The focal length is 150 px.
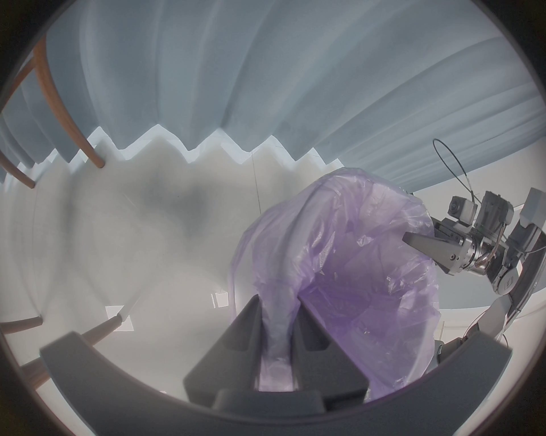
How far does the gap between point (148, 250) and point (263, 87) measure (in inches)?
18.53

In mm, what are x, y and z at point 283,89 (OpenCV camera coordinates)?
(22, -270, 247)

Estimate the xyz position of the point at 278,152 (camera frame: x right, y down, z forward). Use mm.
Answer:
(22, -273, 576)

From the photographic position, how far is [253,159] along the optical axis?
0.509 meters

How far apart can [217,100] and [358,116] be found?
1.553 ft

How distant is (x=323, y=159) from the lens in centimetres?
64.7

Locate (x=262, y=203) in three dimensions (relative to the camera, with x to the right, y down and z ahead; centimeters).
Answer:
(-3.5, -4.7, 49.1)

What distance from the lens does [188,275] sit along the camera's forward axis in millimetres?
330

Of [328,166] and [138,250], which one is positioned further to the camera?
[328,166]

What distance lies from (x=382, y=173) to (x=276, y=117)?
36.40 inches

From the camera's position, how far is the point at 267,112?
30.7cm

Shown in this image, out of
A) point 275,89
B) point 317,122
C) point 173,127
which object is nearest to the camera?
point 275,89

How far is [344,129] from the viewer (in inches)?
19.36

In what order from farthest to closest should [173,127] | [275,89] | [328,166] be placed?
[328,166] > [173,127] > [275,89]

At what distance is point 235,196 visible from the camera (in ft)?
1.463

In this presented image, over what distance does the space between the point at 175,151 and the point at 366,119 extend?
0.654 meters

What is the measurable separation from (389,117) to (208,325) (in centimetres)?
86.1

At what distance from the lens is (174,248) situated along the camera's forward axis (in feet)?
1.077

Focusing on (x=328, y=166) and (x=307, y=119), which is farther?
(x=328, y=166)

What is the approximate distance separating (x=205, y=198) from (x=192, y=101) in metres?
0.250

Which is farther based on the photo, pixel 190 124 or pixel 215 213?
pixel 215 213

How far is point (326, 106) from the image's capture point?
1.142 ft

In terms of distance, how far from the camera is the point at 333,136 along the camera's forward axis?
539 mm
